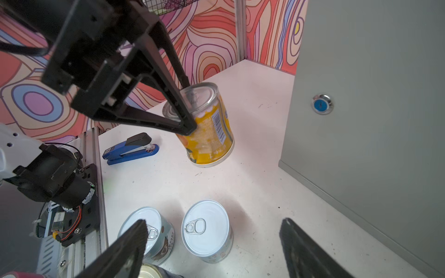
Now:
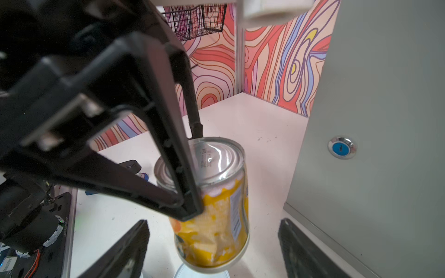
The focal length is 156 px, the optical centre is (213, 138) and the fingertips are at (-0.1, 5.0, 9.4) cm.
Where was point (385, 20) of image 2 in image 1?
out of view
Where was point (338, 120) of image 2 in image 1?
[318, 79]
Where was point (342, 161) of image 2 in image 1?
[323, 116]
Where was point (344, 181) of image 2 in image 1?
[325, 134]
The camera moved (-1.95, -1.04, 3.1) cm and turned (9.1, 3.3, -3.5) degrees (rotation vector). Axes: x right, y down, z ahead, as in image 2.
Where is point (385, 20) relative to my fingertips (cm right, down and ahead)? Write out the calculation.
Same point in image 1: out of view, so can't triangulate
Depth ≈ 11.9 cm
Right of the camera ≈ 13.2 cm
Down from the camera ≈ -8.4 cm
From the fingertips = (right, down, depth) - fingertips = (13.2, -8.4, 11.9) - (-0.1, 5.0, 9.4) = (13.3, -13.4, 2.5) cm
Would the fingertips close on that exact spot? no
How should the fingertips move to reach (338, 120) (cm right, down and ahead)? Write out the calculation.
Same point in image 1: (318, 79)
Lens distortion: small
With the camera's turn undone = (318, 79) rotated by (-9.1, -3.3, 3.5) degrees = (304, 113)
Shift in x = 304 - 338 = -34 px
Pixels from centre = 304 - 213 = 91 px
Depth = (focal length · move right - pixels from centre · move ahead) / shift = (156 · (-1.95) - 91 · 3.1) / (-34) = (-304.2 - 282.1) / (-34) = -586.3 / (-34) = 17.2 cm
Right of the camera = (x - centre x) · depth / focal length = (338 - 213) · 17.2 / 156 = 13.8 cm
Down from the camera = (y - centre y) · depth / focal length = (120 - 138) · 17.2 / 156 = -2.0 cm
From the fingertips = (right, down, depth) - fingertips = (13.8, -2.0, 17.2) - (-0.1, 5.0, 9.4) = (13.9, -7.0, 7.8) cm
Would the fingertips close on that exact spot? no
